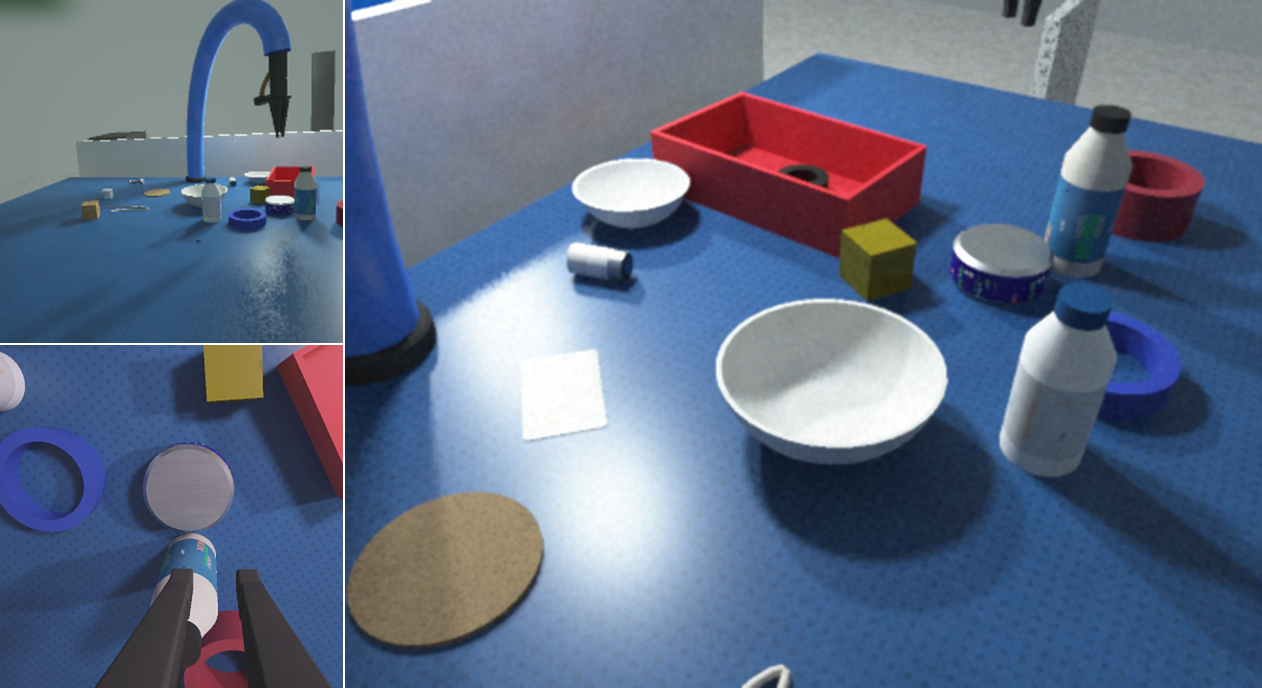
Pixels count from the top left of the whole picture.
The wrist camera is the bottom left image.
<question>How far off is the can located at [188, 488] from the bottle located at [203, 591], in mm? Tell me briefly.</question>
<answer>My estimate is 96 millimetres.</answer>
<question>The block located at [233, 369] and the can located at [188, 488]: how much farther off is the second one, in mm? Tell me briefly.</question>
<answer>46 millimetres.</answer>
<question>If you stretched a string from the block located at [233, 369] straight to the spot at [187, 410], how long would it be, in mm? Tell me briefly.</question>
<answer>About 68 millimetres.</answer>
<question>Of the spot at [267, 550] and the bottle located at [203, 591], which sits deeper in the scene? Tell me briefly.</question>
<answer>The spot at [267, 550] sits farther back.</answer>
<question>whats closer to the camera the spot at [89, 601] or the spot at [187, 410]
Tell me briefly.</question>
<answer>the spot at [187, 410]</answer>
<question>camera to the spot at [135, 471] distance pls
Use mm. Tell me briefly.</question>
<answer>Estimated at 319 millimetres.</answer>
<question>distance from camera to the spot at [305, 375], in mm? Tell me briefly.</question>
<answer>About 215 millimetres.</answer>
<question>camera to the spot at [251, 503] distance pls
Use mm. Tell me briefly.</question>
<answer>The depth is 314 millimetres.</answer>
